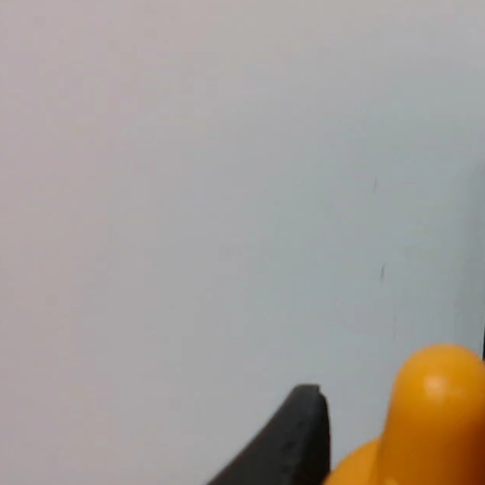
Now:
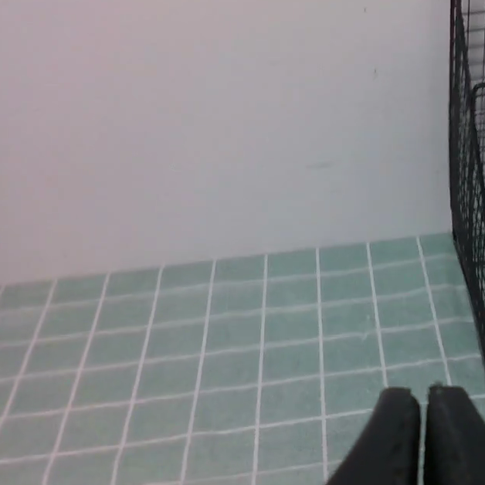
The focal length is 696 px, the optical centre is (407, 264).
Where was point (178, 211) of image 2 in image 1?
[78, 445]
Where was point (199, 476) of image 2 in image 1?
out of view
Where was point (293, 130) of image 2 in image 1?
[260, 342]
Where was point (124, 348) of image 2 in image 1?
out of view
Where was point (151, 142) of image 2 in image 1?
[46, 348]
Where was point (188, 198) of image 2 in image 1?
[94, 429]
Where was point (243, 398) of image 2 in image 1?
out of view
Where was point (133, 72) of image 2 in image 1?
[28, 249]
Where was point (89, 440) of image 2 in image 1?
out of view
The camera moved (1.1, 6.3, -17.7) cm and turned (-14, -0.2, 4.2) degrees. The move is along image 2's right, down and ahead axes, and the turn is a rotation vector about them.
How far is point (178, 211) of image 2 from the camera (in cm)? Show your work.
Match in image 1: (78, 445)
Lens distortion: small
Corrected for the turn = (78, 445) rotated by (14, 0.2, -4.2) degrees = (100, 293)
Disparity in y = 293 − 211 = 82 px
Pixels from centre = 293 − 264 = 29 px
Depth = (focal length × move down − pixels from centre × move ahead) ÷ disparity = (696 × 6.3 − 29 × (-17.7)) ÷ 82 = (4384.8 − (-513.3)) ÷ 82 = 4898.1 ÷ 82 = 59.7 cm
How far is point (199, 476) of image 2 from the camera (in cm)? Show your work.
Match in image 1: out of view, so can't triangulate
Estimated depth ≈ 46.2 cm
